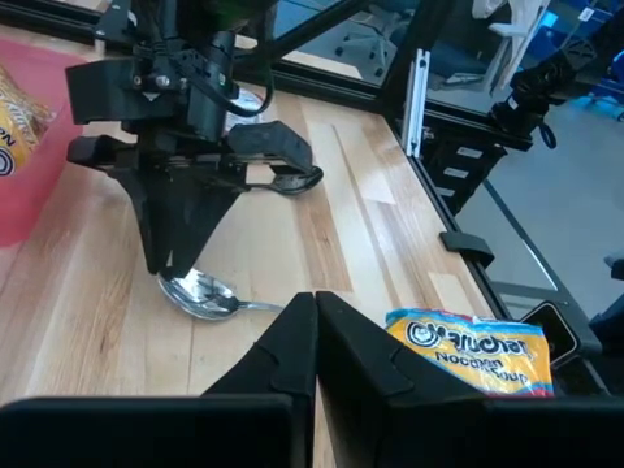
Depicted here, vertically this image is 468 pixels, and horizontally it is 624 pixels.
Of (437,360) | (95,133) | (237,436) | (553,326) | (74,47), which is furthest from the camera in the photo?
(74,47)

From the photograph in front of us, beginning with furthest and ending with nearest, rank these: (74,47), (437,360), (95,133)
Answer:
(74,47), (95,133), (437,360)

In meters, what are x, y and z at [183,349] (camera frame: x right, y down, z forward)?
(-0.083, 0.074, 0.266)

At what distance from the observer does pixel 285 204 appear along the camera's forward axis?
41.6 centimetres

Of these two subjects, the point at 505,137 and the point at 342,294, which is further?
the point at 505,137

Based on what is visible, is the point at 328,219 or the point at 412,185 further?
the point at 412,185

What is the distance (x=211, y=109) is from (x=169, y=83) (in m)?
0.036

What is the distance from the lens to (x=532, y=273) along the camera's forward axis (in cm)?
211.9

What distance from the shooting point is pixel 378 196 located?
485mm

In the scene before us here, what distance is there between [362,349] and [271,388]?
20 mm

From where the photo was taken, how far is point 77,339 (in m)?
0.245

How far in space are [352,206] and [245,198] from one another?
119 mm

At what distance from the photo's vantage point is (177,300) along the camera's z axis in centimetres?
28.3

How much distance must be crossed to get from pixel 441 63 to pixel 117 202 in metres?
2.522

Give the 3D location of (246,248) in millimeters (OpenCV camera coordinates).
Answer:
(-56, 13, 352)

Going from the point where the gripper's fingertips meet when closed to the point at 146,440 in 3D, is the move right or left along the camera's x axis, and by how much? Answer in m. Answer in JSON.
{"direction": "left", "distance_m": 0.016}

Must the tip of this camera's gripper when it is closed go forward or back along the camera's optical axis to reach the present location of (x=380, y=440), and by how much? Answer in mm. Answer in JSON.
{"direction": "back", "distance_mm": 50}

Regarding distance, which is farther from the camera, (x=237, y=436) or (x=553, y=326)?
(x=553, y=326)

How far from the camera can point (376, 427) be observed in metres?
0.062

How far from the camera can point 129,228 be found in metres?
0.324

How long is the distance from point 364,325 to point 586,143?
472.5 centimetres

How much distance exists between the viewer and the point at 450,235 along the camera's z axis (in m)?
0.462

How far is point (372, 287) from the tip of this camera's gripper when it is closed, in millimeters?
267

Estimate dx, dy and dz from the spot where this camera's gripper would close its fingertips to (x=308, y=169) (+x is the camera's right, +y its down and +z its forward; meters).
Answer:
(-0.004, -0.061, 0.161)

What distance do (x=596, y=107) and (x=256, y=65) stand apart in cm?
557.0

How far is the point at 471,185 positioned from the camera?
0.766 meters

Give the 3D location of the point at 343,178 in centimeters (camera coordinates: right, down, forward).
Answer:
(3.6, -6.3, 48.9)
